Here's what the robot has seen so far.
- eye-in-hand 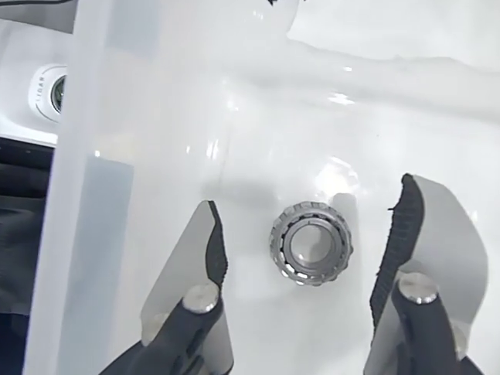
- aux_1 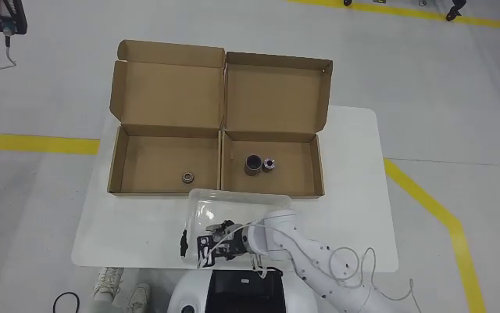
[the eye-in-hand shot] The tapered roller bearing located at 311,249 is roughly 1.4 inches across.
